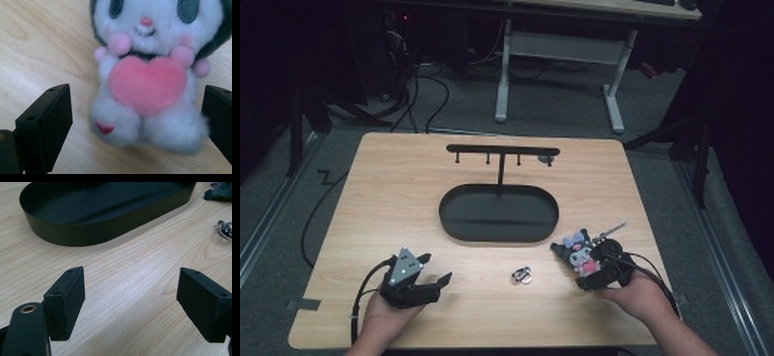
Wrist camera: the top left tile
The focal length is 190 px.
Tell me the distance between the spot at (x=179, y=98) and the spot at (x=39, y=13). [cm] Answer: The spot at (x=179, y=98) and the spot at (x=39, y=13) are 10.8 cm apart.
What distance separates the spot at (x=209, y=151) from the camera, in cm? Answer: The camera is separated from the spot at (x=209, y=151) by 12.1 cm.
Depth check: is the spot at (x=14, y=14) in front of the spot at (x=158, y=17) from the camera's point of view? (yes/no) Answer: no
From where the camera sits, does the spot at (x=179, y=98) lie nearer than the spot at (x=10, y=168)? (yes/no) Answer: no
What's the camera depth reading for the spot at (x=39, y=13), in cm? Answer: Along the camera's viewing axis, the spot at (x=39, y=13) is 12.9 cm out.
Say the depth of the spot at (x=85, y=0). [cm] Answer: The camera is separated from the spot at (x=85, y=0) by 12.7 cm.
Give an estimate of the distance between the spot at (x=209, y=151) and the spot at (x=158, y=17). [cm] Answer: The actual distance between the spot at (x=209, y=151) and the spot at (x=158, y=17) is close to 9.1 cm.
